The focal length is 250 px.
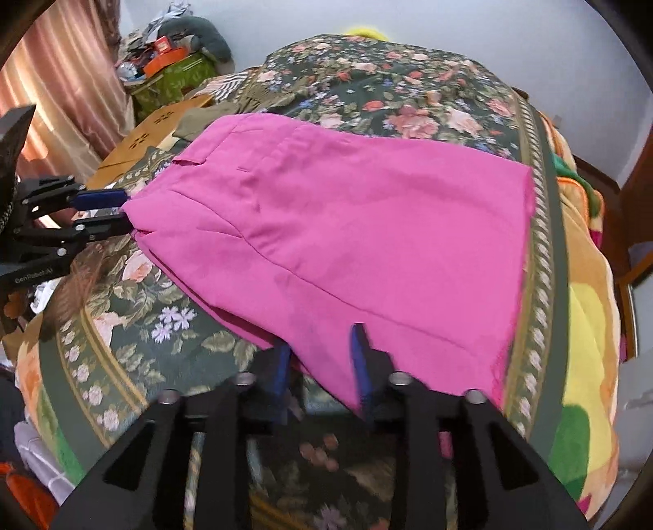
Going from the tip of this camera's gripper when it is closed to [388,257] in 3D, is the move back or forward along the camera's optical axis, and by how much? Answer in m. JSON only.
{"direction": "forward", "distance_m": 0.023}

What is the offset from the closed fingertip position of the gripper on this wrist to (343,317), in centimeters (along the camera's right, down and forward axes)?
(1.2, -1.2, 0.2)

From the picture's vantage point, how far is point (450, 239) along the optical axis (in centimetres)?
16.0

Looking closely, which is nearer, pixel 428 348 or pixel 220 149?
pixel 428 348

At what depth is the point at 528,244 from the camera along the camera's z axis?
16.7cm

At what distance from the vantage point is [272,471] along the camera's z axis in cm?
8.8

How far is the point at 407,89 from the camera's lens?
291 millimetres

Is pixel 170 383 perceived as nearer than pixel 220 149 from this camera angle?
Yes

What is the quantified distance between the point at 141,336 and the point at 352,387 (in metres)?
0.119

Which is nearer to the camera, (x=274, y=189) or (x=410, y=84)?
(x=274, y=189)

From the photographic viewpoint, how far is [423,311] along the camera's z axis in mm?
131

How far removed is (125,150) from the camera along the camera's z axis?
558mm

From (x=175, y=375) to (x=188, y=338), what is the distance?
23mm

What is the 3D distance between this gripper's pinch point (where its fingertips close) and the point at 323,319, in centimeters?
1.1

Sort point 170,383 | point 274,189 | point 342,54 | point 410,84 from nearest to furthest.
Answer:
point 170,383 < point 274,189 < point 410,84 < point 342,54

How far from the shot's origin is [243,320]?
0.132 m

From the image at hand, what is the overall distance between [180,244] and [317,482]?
0.158 m

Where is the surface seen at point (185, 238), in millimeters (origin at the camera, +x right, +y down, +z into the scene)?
(-88, -21, 148)

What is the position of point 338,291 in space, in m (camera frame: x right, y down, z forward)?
(0.010, 0.012, 0.139)

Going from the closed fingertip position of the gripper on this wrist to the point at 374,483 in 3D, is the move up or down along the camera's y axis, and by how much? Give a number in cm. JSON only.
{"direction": "down", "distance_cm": 6.2}

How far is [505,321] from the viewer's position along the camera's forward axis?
0.414ft

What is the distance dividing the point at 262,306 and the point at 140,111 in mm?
1885

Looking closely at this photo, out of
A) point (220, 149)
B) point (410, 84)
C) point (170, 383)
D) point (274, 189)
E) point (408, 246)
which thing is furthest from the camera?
point (410, 84)

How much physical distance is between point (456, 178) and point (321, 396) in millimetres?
203

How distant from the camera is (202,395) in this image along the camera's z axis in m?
0.072

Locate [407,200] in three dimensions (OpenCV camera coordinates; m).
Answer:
(0.069, -0.054, 0.182)

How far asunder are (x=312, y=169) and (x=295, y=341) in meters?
0.144
